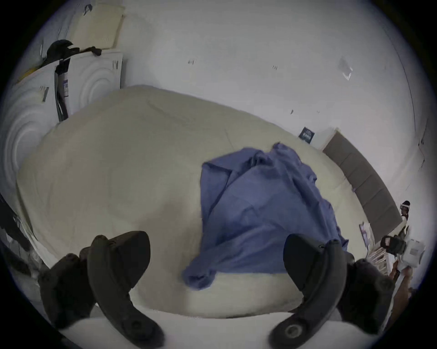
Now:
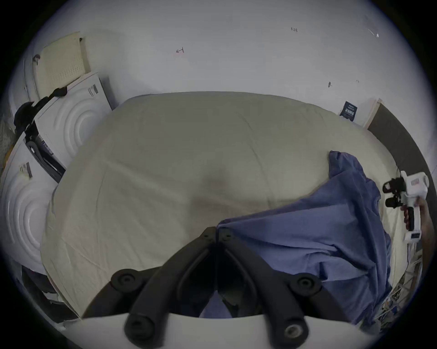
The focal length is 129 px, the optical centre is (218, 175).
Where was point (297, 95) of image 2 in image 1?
[264, 116]
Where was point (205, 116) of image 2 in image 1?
[198, 109]
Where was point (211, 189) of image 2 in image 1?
[200, 134]
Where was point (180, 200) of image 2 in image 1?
[182, 133]
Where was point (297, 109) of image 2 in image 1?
[260, 122]
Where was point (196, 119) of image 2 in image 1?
[192, 108]
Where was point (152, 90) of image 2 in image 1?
[158, 84]
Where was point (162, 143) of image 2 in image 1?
[170, 112]
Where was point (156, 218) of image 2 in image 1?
[166, 137]
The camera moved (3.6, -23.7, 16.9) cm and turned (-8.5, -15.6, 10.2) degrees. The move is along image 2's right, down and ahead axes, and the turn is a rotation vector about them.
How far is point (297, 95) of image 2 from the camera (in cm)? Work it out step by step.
Match in image 1: (264, 116)
Lens distortion: too large to triangulate
Estimated depth: about 64.1 cm
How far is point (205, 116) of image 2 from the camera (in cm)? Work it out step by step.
Match in image 1: (198, 109)
Lens distortion: too large to triangulate
Estimated depth: about 43.8 cm
